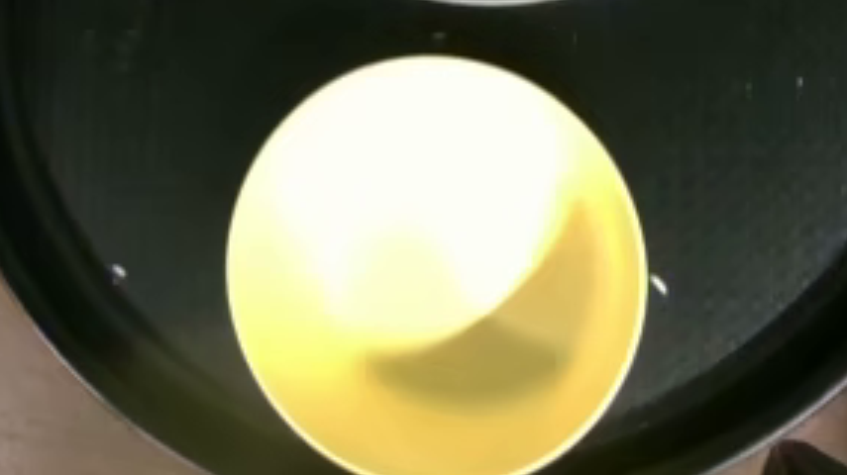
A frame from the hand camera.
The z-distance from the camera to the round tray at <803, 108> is 28.1 cm.
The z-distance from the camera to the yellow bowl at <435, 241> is 30.5 cm.
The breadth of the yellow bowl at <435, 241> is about 12.2 cm.
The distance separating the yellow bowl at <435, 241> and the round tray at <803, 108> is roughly 11.6 cm.
